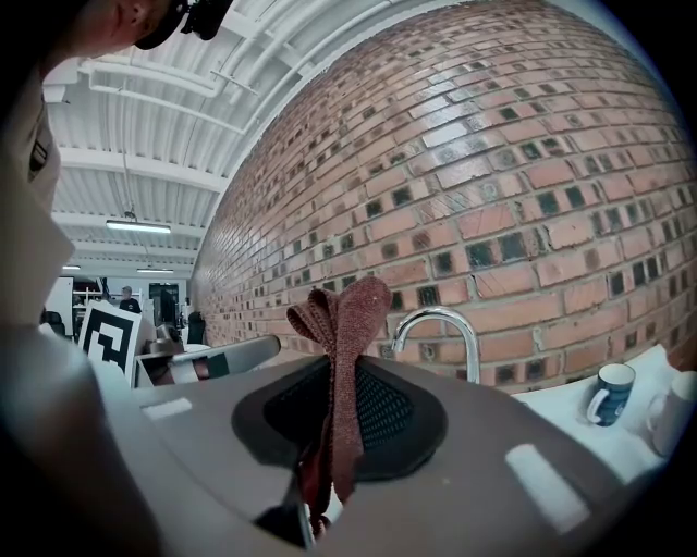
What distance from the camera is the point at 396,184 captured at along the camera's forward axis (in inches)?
14.69

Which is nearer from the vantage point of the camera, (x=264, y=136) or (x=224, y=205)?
(x=264, y=136)

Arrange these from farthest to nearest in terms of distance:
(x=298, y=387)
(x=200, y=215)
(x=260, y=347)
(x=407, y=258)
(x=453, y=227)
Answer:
(x=200, y=215) → (x=407, y=258) → (x=453, y=227) → (x=260, y=347) → (x=298, y=387)

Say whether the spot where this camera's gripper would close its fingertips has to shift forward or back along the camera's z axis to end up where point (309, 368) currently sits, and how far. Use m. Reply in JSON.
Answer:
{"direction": "back", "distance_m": 0.021}

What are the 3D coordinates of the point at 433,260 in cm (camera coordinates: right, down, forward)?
(18.5, -3.1, 32.4)

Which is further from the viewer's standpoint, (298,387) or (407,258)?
(407,258)

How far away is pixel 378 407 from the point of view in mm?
73

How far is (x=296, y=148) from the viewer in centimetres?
65.6

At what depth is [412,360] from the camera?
13.43 inches

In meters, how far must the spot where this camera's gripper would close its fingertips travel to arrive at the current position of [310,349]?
0.501

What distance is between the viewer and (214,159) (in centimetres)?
139.7

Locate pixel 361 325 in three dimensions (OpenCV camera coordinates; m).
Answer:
(0.010, 0.034, 0.106)

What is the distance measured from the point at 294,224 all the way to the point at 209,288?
6.527 ft

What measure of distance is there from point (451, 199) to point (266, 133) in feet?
4.605

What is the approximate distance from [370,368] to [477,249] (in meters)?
0.322

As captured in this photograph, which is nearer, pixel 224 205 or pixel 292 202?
pixel 292 202

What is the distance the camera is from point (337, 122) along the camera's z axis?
1.661 feet

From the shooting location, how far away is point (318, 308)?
0.116 m

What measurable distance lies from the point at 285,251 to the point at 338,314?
60.4 cm

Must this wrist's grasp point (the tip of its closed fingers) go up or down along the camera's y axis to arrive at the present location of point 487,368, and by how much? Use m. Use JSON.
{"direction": "down", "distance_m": 0.135}

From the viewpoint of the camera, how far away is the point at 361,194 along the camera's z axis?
0.438 m

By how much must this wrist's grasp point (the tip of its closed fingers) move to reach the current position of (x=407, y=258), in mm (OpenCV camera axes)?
(146, -91, 253)

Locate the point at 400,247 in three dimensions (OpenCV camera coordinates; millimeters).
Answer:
(125, -64, 370)

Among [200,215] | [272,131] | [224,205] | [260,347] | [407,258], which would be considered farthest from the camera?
[200,215]

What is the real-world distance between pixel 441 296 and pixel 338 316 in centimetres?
28.7

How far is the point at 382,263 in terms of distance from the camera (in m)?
0.396

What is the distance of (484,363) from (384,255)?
1.068 feet
